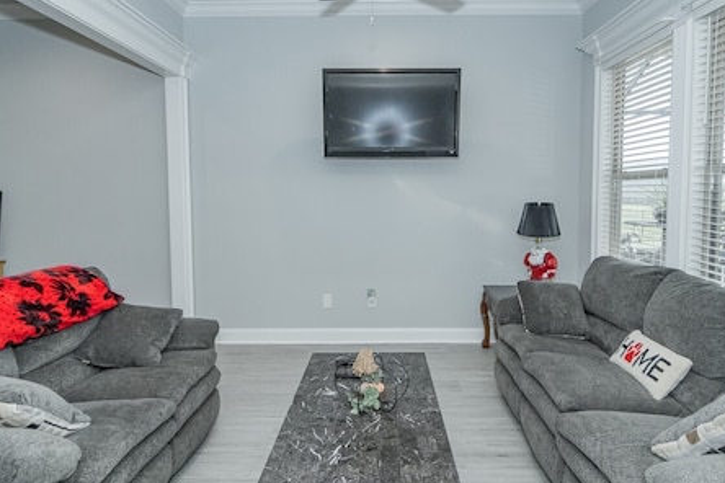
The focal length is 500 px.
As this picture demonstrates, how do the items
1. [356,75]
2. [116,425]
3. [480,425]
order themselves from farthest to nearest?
[356,75]
[480,425]
[116,425]

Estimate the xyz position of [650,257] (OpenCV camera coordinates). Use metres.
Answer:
(1.99, 0.10, 3.39)

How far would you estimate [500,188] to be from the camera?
4.40 m

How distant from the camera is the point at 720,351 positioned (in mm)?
2085

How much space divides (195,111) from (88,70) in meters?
1.01

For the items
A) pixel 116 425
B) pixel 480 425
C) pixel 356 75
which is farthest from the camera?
pixel 356 75

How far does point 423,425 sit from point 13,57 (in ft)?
15.6

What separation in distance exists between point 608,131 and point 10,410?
13.6 ft

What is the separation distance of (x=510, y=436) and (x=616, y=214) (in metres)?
2.02

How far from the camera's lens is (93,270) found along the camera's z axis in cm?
311

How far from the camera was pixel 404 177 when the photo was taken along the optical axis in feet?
14.5

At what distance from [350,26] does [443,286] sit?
2439mm

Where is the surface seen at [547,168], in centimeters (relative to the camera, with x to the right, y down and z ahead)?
(166, -66, 439)

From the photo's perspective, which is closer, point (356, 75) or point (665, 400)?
point (665, 400)

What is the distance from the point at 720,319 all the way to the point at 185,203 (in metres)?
3.93

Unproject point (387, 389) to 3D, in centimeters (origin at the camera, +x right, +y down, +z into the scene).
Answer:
(12, 70, 240)

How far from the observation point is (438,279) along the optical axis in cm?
451

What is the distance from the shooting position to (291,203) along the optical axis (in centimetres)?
448

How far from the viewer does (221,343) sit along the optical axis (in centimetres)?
464

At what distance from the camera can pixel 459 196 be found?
14.5 feet

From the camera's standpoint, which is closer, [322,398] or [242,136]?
[322,398]

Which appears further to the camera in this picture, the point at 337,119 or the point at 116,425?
the point at 337,119

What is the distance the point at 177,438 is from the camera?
2.49 meters
